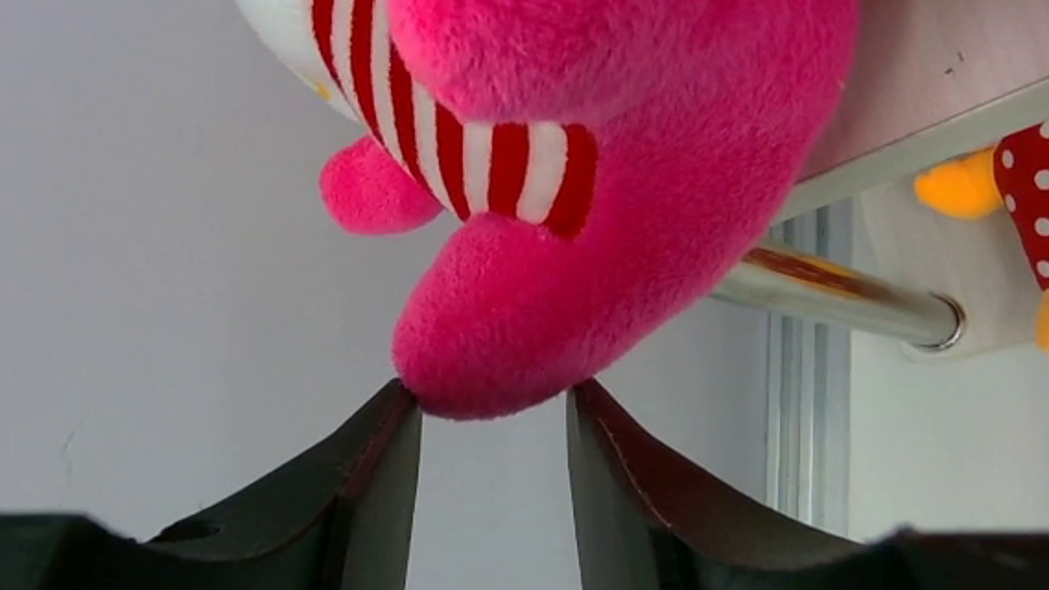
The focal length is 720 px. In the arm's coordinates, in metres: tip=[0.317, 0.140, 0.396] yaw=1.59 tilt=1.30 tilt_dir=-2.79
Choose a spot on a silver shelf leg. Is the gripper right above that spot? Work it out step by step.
Silver shelf leg: at (782, 281)
Where the gripper would land: (1024, 461)
Offset right in the picture ~ -0.002 m
Offset up in the picture ~ 0.052 m
Picture right, in the arm's axes = (cos(yaw), sin(yaw)) = (cos(1.59), sin(1.59)) = (-0.019, 1.000)
Picture up, in the arm's axes = (-sin(yaw), cos(yaw)) = (-1.000, -0.019)
Move = offset right * picture right + offset up * picture up = -0.002 * (-0.019, 1.000) + 0.052 * (-1.000, -0.019) = (-0.052, -0.003) m
Goal = tip + move = (0.317, 0.140) + (-0.052, -0.003) = (0.265, 0.137) m
Distance to move = sqrt((-0.052)**2 + (-0.003)**2) = 0.052 m
Lined up (within 0.02 m)? 0.052 >= 0.02, so no
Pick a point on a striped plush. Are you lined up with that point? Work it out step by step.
Striped plush: at (585, 56)
Where the gripper would land: (1024, 461)
Offset right in the picture ~ 0.069 m (measured in the arm's xy plane; from this camera angle, the point appears left of the landing spot)
Offset up in the picture ~ 0.023 m
Picture right, in the arm's axes = (cos(yaw), sin(yaw)) = (cos(1.59), sin(1.59)) = (-0.019, 1.000)
Picture up, in the arm's axes = (-sin(yaw), cos(yaw)) = (-1.000, -0.019)
Move = offset right * picture right + offset up * picture up = 0.069 * (-0.019, 1.000) + 0.023 * (-1.000, -0.019) = (-0.024, 0.069) m
Goal = tip + move = (0.317, 0.140) + (-0.024, 0.069) = (0.293, 0.209) m
Distance to move = sqrt((-0.024)**2 + 0.069**2) = 0.073 m
Lined up (within 0.02 m)? 0.073 >= 0.02, so no
